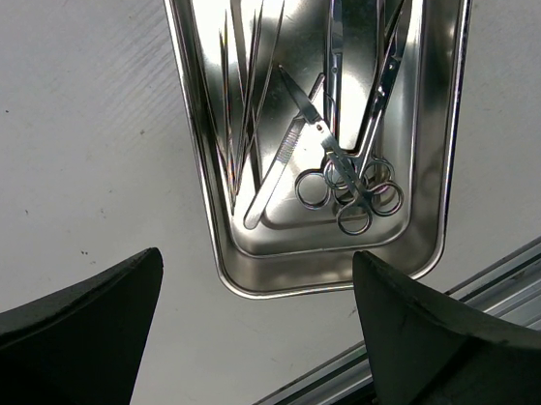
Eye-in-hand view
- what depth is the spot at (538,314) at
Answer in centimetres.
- That's 34.5 cm.
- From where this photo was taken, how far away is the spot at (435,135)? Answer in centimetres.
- Somewhere near 25.2 cm.
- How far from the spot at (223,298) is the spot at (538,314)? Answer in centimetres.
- Looks like 29.1 cm.
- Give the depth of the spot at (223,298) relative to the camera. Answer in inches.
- Around 12.7 in.
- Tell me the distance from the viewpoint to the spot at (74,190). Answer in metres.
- It's roughly 0.276 m from the lens.
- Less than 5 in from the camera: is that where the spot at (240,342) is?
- Nope
